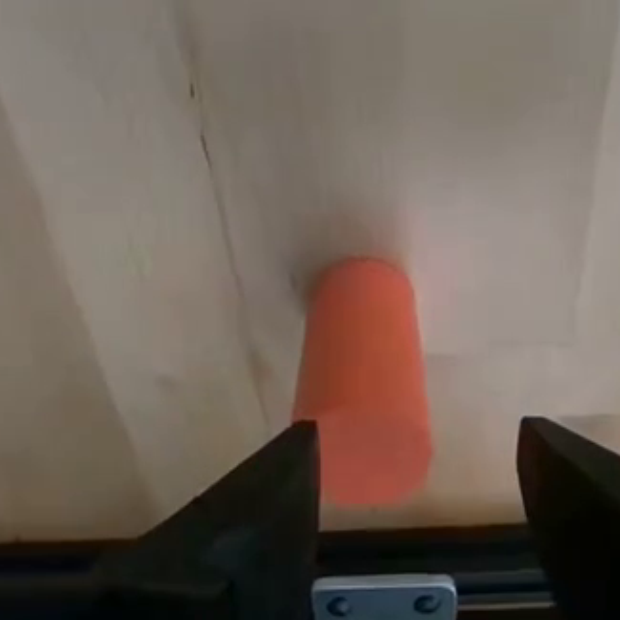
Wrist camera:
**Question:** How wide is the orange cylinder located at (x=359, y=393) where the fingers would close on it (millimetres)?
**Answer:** 26 millimetres.

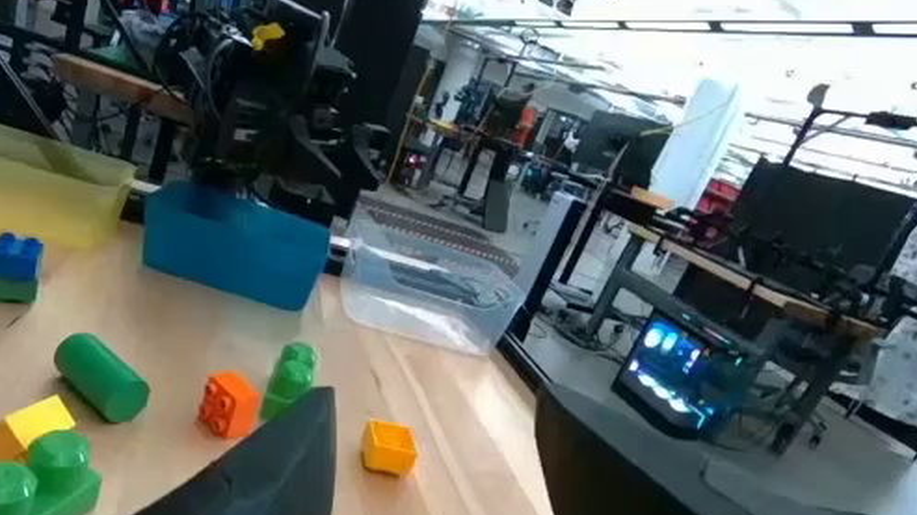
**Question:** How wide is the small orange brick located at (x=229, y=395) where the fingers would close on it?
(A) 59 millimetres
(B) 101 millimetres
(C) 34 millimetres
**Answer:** C

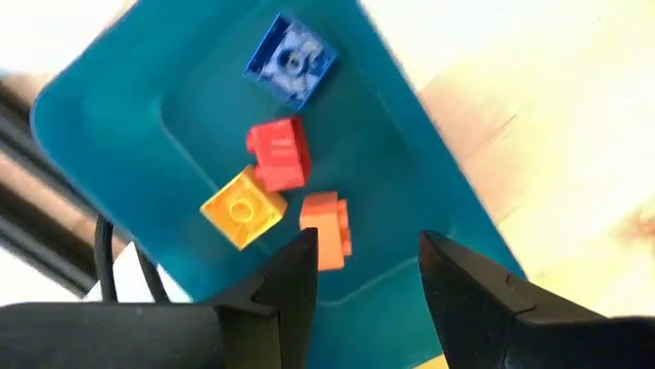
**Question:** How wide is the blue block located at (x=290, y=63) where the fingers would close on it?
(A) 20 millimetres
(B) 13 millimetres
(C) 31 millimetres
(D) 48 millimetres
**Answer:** C

